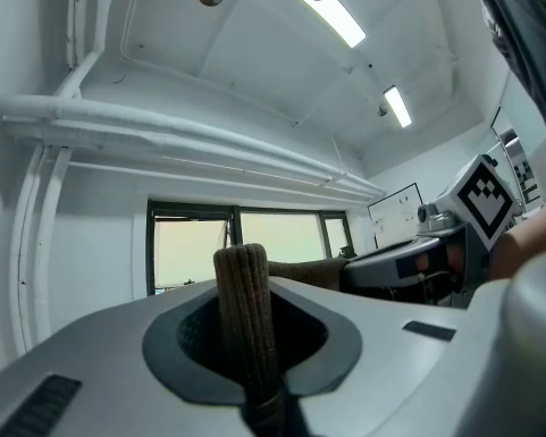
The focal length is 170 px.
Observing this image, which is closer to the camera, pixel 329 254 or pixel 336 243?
pixel 329 254

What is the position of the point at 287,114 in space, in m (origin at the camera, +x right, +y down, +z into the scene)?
(0.277, -1.642, 2.431)

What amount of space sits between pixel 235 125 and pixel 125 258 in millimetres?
1666

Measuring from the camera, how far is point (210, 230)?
6.023 ft

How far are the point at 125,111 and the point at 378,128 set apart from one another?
13.916 ft

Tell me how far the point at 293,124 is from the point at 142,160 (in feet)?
7.397

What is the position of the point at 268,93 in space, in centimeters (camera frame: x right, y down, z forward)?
(-1.4, -171.2, 200.0)

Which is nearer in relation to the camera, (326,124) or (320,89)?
(320,89)

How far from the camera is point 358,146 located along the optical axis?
3.726m

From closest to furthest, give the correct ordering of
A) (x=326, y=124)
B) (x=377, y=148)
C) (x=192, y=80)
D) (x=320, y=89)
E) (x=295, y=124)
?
(x=192, y=80), (x=320, y=89), (x=295, y=124), (x=326, y=124), (x=377, y=148)

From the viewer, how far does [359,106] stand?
248.9 cm

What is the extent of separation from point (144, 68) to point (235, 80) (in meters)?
1.085

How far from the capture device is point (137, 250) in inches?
38.59

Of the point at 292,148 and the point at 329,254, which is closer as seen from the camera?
the point at 292,148

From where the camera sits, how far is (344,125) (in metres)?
2.922

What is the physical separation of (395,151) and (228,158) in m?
3.789

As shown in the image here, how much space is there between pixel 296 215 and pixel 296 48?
2251mm

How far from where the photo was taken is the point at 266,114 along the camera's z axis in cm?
213.0

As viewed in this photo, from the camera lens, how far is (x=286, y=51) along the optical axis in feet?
4.825

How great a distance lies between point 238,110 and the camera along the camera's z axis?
179.5cm

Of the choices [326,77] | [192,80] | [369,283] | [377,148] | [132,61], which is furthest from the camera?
[377,148]

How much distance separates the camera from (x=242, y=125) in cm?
176.7

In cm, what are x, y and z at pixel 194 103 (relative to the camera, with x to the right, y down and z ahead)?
(-77.9, -117.5, 139.7)
